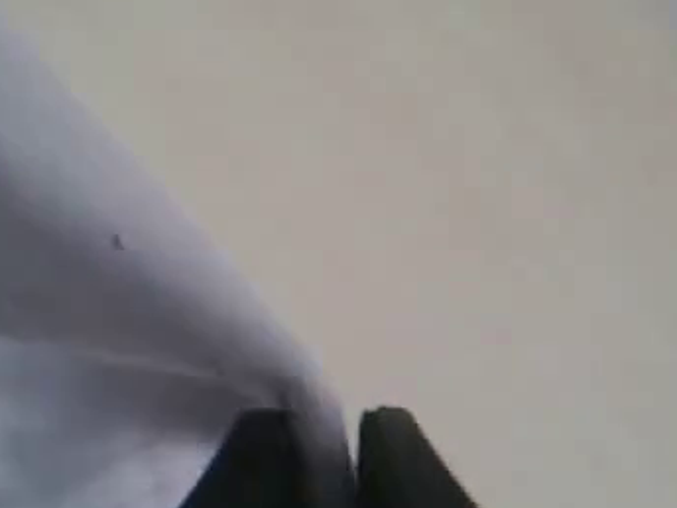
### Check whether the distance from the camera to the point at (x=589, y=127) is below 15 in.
Yep.

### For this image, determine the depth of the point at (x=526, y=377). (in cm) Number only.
28.1

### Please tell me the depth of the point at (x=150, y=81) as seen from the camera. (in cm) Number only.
24.3

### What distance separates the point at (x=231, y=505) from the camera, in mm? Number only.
92

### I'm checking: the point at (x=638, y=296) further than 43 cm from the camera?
Nope.

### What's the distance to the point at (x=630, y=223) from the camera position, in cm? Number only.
30.8

